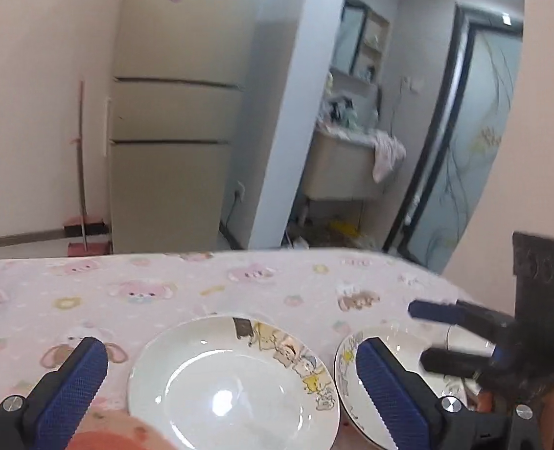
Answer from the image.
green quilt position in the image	not visible
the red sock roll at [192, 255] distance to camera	red sock roll not found
Euclidean distance the pink tablecloth at [184, 285] to pixel [50, 42]	1483 mm
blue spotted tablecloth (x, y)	can't see any blue spotted tablecloth
